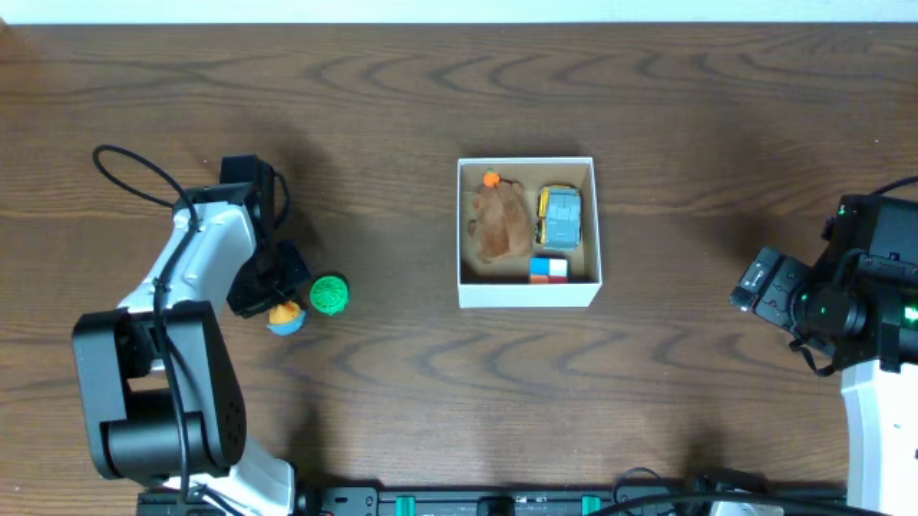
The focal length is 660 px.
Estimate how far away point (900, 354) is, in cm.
44.1
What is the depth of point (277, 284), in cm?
79.1
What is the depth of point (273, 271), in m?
0.759
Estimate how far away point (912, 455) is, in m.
0.420
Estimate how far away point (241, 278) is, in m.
0.754
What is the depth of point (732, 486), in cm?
67.9
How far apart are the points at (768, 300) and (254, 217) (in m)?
0.512
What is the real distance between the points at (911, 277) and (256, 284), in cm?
64.1
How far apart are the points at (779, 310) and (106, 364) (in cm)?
58.4
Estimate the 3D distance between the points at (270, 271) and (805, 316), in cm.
55.3
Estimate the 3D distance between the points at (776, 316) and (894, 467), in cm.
23.1
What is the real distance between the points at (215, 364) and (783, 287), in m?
0.519
